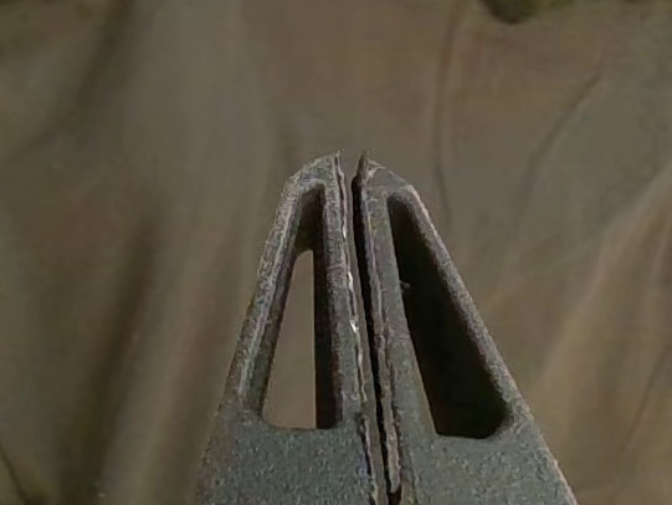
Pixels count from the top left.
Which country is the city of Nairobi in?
Nairobi is in Kenya.
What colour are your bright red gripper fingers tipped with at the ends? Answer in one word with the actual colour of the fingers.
Grey
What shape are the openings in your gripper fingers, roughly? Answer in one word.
Triangular
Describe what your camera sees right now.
Two dark grey gripper fingers with long cut-out openings point up from the bottom of the view, nearly touching each other. Behind them, a brownish-olive fabric with soft folds fills the background, and a small part of something dark green shows at the top edge.
From where this photo was taken, how far away is the spot near <77, 127>?
Roughly 0.207 meters
Range to the spot at <103, 412>?
Roughly 0.213 meters
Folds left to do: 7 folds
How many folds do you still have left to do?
I have 7 folds left to do.
